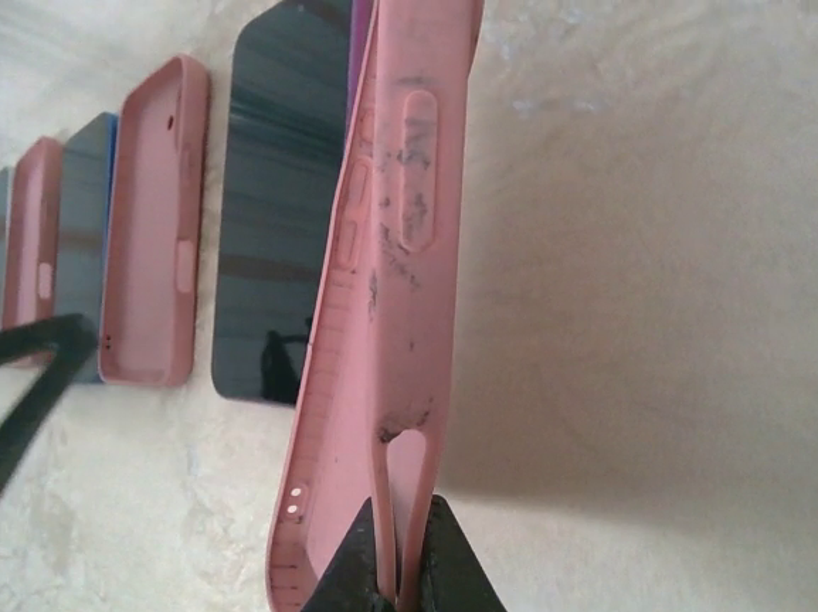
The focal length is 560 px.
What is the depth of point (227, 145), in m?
0.226
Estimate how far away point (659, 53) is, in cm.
12.5
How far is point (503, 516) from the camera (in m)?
0.139
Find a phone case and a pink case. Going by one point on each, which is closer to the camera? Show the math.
Phone case: pixel (29, 284), depth ≈ 37.1 cm
Pink case: pixel (158, 176), depth ≈ 27.1 cm
Compare the depths: 27.1 < 37.1
Answer: pink case
